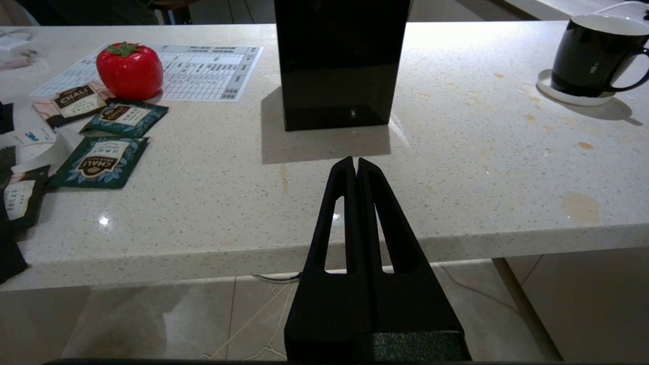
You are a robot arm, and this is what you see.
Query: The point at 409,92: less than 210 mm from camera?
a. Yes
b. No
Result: b
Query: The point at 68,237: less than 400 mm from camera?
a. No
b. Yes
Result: b
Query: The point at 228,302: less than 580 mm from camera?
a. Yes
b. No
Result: b
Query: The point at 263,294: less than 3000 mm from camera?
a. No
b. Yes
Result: b
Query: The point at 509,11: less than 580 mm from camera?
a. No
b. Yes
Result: a
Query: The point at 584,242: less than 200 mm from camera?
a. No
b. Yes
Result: a
